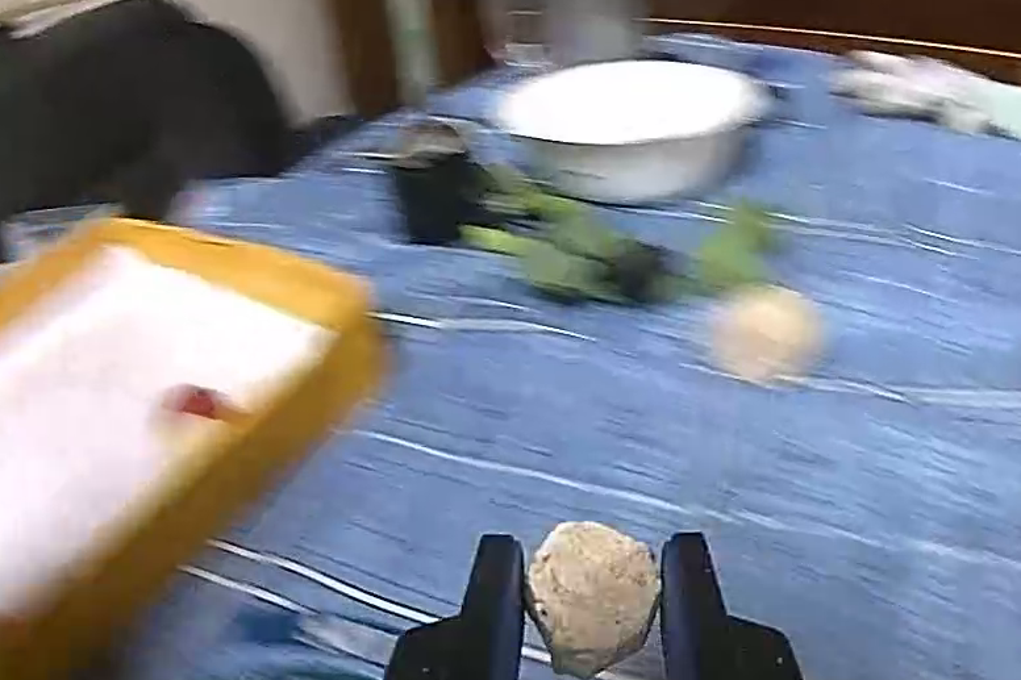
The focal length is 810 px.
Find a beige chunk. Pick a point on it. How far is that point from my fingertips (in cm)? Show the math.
Where the fingertips would meet: pixel (590, 581), depth: about 12.9 cm
Beige chunk: pixel (591, 579), depth: about 11.7 cm
Ahead = object depth - fingertip depth = 11.7 - 12.9 = -1.2 cm
Right of the fingertips: about 0.0 cm
Down from the fingertips: about -0.4 cm
Total distance = sqrt(ahead^2 + right^2 + down^2) = sqrt((-1.2)^2 + 0.0^2 + (-0.4)^2) = 1.3 cm
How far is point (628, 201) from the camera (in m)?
0.448
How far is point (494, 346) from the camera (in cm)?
35.3
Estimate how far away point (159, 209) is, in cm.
106.9
